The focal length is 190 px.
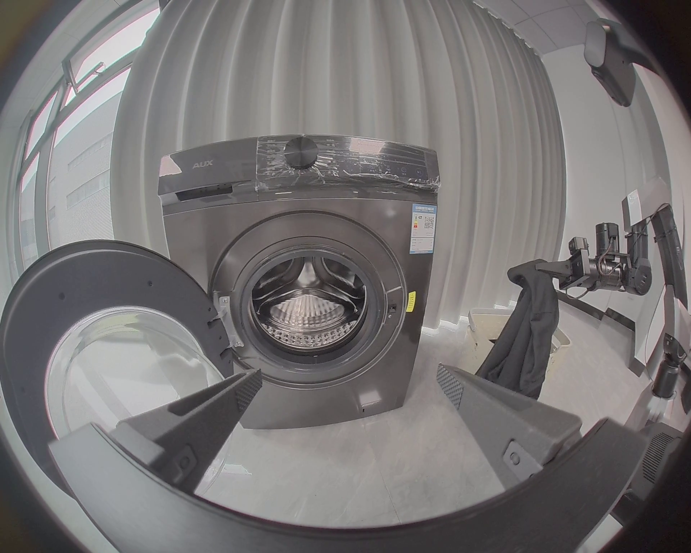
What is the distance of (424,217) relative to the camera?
1.242 ft

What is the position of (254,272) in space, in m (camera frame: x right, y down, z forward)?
(-0.180, -0.009, 0.350)

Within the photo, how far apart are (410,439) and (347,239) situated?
675 mm

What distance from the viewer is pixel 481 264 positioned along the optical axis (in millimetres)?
1043

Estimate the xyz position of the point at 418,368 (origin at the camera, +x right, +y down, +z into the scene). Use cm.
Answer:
(35.0, 44.4, 80.9)

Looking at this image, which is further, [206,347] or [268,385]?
[268,385]

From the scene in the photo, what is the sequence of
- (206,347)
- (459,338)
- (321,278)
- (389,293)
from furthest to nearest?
(459,338), (321,278), (389,293), (206,347)

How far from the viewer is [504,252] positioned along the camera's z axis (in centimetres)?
104.6

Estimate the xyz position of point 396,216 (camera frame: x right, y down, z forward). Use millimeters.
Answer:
(105, -123, 365)

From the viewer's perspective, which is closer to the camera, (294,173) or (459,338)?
(294,173)

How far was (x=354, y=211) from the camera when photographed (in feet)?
1.14

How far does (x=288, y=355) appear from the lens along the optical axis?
470 mm

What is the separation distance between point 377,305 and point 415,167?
0.31 metres

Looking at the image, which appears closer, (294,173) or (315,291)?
(294,173)

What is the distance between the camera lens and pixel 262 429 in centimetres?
51.2

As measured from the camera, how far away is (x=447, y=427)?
0.51m

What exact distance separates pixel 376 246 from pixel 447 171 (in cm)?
76.6

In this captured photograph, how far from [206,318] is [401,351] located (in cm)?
48.1

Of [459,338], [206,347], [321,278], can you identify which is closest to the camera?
[206,347]

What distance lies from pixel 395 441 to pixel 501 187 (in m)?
1.44

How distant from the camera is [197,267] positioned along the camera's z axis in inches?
12.44

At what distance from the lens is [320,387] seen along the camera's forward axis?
1.566 feet

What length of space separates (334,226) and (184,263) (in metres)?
0.32
